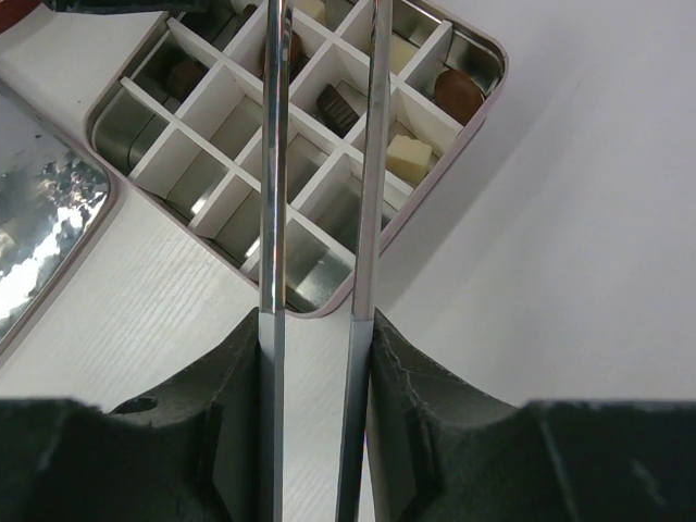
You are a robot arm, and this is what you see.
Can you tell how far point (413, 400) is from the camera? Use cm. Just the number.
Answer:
7.7
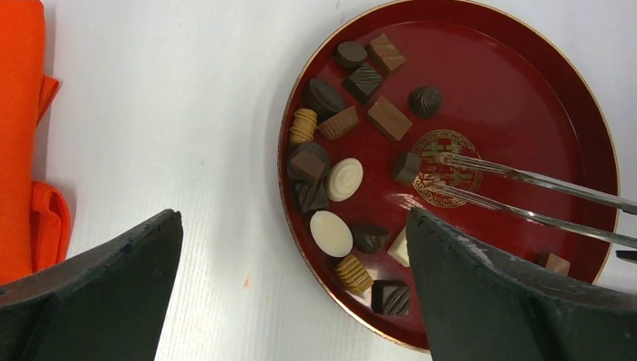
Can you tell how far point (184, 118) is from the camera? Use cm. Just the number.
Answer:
31.8
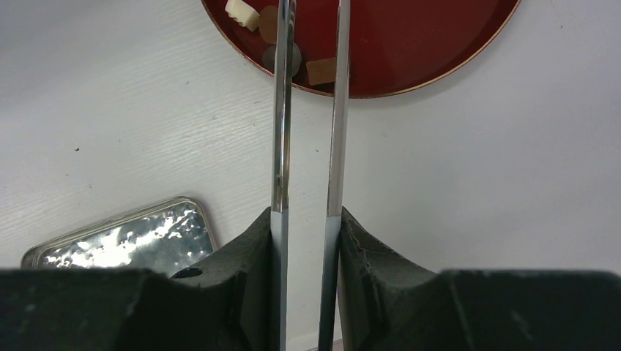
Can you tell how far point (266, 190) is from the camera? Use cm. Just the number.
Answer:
29.7
